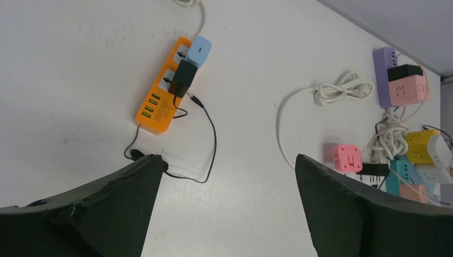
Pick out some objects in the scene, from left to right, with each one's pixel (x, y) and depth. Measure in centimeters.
1. orange power strip: [157, 111], 34.4 cm
2. black power adapter: [184, 76], 31.4 cm
3. light blue plug: [197, 53], 33.1 cm
4. white cable: [281, 108], 47.8 cm
5. pink power adapter: [346, 158], 47.1 cm
6. white cable: [351, 87], 54.6 cm
7. black power adapter: [370, 169], 47.3 cm
8. purple power strip: [384, 58], 58.3 cm
9. white cable: [392, 143], 53.8 cm
10. black power adapter: [395, 73], 56.2 cm
11. teal power strip: [404, 168], 56.1 cm
12. pink power adapter: [412, 89], 52.4 cm
13. yellow power adapter: [418, 152], 54.4 cm

